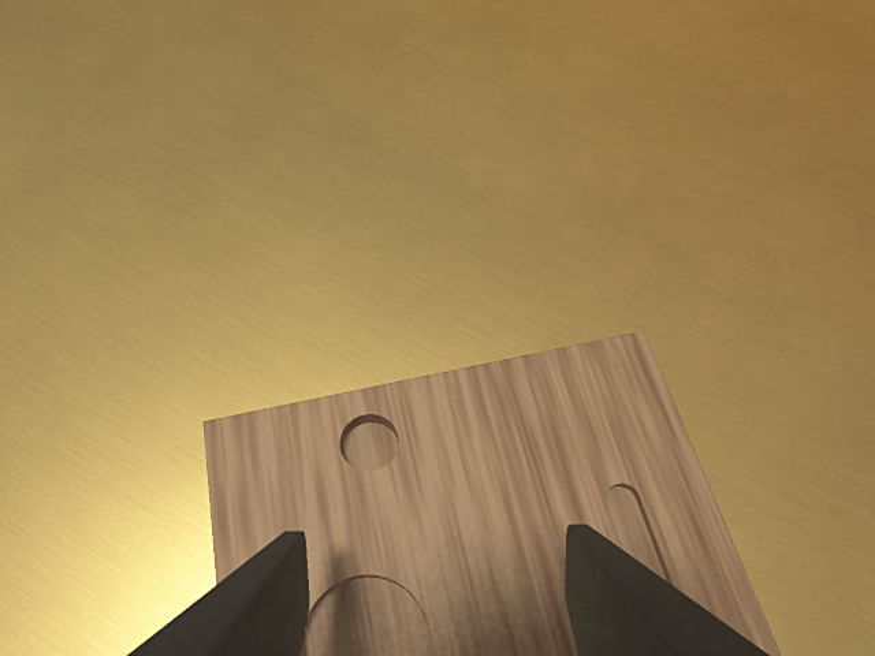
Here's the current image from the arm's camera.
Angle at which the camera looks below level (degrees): 62
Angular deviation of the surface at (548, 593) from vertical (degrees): 90
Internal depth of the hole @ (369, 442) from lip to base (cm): 0.7
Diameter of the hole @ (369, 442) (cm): 1.5
